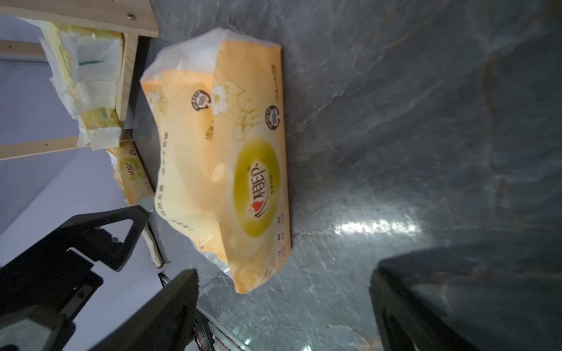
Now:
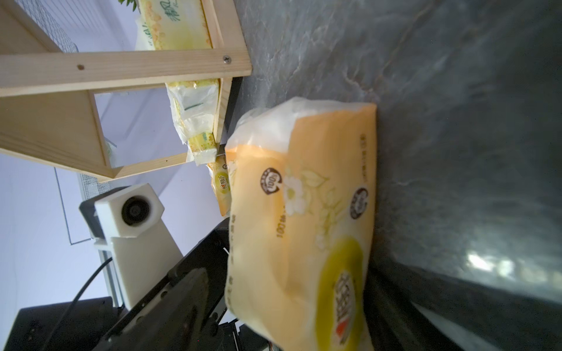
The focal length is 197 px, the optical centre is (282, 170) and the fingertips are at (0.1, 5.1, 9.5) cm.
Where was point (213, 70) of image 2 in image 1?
[116, 22]
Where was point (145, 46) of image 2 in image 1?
out of view
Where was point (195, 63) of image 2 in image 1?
[93, 11]
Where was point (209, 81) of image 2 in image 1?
[110, 35]
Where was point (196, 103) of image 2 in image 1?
[94, 60]
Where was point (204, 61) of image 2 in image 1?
[104, 12]
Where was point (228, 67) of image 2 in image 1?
[133, 23]
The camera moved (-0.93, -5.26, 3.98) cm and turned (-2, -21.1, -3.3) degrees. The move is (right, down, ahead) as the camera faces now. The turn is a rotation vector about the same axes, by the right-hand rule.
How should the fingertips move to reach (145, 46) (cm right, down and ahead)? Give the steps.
Same point in image 1: out of view, so can't triangulate
Depth by eye ≈ 18.4 cm
Right of the camera ≈ -12.8 cm
Down from the camera ≈ -10.8 cm
Offset = (right, down, depth) - fingertips = (-12.8, -10.8, 18.4) - (0.1, 5.1, 9.5) = (-12.9, -15.9, 8.9) cm
Between the fingers? no
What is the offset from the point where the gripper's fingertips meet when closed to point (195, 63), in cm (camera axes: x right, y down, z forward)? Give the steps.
Same point in image 1: (93, 11)
Lens distortion: small, but non-square pixels can throw off triangulation
Depth by eye ≈ 15.1 cm
Right of the camera ≈ -6.7 cm
Down from the camera ≈ -7.7 cm
Offset = (right, down, depth) - fingertips = (-6.7, -7.7, 15.1) - (0.1, 5.1, 9.5) = (-6.8, -12.8, 5.6) cm
Between the fingers? no
